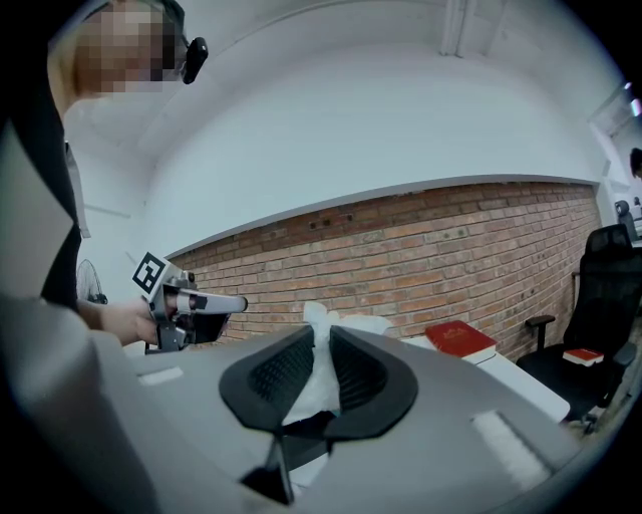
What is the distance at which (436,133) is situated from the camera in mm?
510

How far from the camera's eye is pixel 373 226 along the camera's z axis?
0.70m

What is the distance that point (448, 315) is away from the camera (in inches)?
22.33

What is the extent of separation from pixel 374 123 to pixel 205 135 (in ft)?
4.90

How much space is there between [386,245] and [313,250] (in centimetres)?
36.0

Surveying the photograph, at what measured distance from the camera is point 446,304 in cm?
57.6

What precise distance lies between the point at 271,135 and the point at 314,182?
48.3cm

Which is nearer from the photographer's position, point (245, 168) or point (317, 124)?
point (317, 124)

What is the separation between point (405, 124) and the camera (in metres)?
0.55

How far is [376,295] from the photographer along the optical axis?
0.67 m

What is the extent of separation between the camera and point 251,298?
0.85 metres

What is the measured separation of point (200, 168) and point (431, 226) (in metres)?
1.63

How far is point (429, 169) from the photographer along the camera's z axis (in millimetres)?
518

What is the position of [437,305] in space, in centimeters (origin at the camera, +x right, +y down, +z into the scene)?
(52.6, 23.8, 58.8)

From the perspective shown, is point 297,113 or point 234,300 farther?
point 297,113

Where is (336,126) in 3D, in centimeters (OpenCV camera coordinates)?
(6.2, -65.2, 64.1)

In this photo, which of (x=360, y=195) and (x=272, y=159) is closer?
(x=360, y=195)
